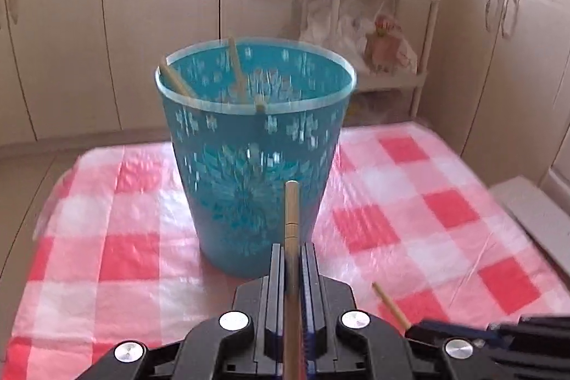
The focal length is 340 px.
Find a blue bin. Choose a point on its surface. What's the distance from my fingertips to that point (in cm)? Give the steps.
Where the fingertips would meet: at (285, 256), depth ~ 13.1 cm
Blue bin: at (238, 151), depth ~ 18.0 cm
Forward = object depth - fingertip depth = 18.0 - 13.1 = 4.9 cm
Right of the fingertips ~ -2.5 cm
Down from the fingertips ~ -4.4 cm
Straight-line distance = sqrt(forward**2 + right**2 + down**2) = sqrt(4.9**2 + (-2.5)**2 + (-4.4)**2) = 7.0 cm
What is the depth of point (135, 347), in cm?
6.2
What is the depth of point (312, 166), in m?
0.207
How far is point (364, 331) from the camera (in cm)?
7.0
